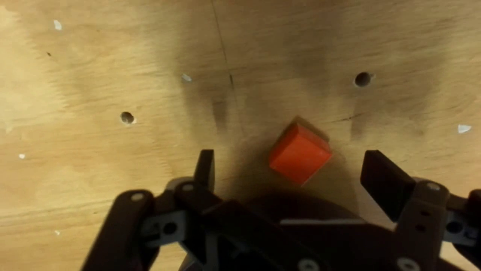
The loose red block is at a depth of 7.1 inches.
For the loose red block, the width is 1.4 inches.
